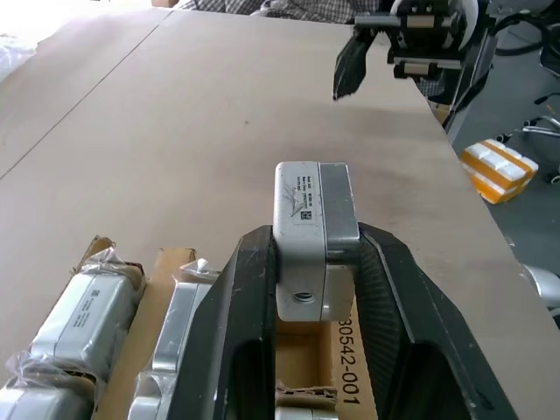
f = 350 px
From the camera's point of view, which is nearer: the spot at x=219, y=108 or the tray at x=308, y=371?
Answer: The tray at x=308, y=371 is the nearer one.
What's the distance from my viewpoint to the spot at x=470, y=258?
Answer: It's roughly 0.236 m from the lens.
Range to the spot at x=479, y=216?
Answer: Maybe 0.267 m.
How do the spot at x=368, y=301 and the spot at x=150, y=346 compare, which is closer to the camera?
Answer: I'd say the spot at x=368, y=301.
